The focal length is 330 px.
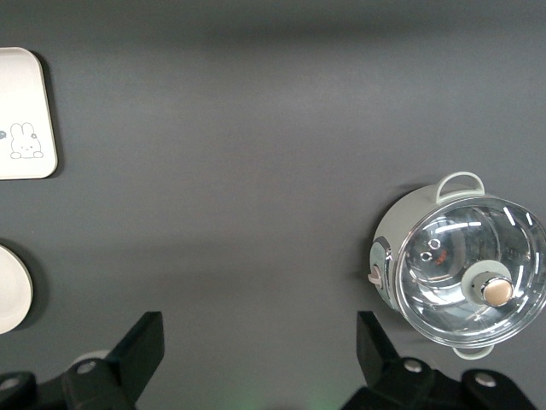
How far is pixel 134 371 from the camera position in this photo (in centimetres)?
12.3

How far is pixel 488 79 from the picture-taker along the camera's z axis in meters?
0.566

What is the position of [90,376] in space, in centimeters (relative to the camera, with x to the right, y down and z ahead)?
(-5.8, 5.4, 10.3)

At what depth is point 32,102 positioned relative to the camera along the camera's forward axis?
1.890 ft

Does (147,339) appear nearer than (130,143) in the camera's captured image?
Yes

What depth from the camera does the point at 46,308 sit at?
2.152ft

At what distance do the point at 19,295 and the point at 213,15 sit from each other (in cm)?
63.2

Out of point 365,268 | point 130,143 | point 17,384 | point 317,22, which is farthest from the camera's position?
point 365,268

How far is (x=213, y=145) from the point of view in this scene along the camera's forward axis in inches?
23.29

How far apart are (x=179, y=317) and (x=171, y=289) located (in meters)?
0.060

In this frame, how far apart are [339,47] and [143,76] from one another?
342 millimetres

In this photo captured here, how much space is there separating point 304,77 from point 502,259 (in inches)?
17.85

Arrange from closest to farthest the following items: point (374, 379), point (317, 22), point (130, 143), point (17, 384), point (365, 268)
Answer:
point (17, 384) < point (374, 379) < point (317, 22) < point (130, 143) < point (365, 268)

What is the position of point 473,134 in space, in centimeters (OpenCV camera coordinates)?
(35.2, -12.8, 58.3)

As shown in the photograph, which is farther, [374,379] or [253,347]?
[253,347]

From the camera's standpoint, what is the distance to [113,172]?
60.3 cm

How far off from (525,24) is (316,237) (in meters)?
0.502

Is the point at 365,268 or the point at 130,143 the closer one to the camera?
the point at 130,143

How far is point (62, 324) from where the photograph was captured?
66.2 cm

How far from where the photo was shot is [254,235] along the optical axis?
623 mm

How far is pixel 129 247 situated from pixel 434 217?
537 millimetres

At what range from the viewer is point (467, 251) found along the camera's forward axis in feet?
1.832

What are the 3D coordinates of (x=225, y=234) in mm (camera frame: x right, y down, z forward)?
(-93, 53, 623)
